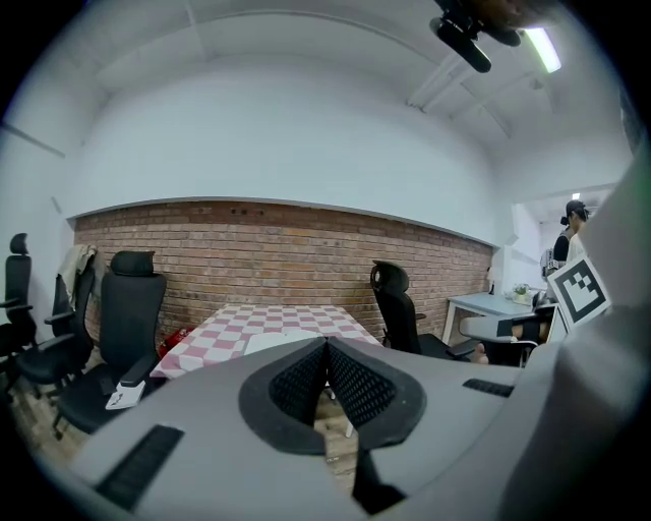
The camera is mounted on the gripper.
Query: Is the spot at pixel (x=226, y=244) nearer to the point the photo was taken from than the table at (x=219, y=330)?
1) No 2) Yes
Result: 1) No
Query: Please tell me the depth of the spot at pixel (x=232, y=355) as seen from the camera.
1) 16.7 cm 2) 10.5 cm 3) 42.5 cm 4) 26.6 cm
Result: 3) 42.5 cm
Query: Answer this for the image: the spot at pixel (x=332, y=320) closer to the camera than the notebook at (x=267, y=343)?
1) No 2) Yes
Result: 1) No
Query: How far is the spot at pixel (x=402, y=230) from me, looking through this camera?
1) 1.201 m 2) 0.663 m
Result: 1) 1.201 m
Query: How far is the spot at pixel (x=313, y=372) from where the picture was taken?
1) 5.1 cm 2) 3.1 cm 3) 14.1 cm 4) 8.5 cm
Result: 4) 8.5 cm
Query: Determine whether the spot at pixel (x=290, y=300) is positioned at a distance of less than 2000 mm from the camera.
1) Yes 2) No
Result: 1) Yes
